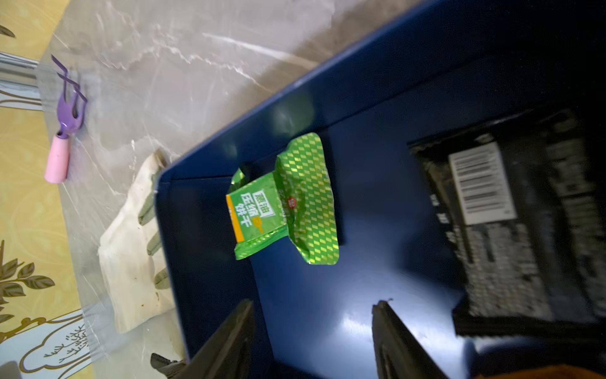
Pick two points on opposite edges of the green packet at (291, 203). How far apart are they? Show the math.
Real span ≈ 6.7 cm
Edge pixels: (229, 213), (332, 197)
Span in the image = √((332 - 229)² + (213 - 197)²) = 104 px
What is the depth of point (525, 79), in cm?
8.2
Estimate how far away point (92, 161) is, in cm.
33.3
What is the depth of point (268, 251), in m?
0.159
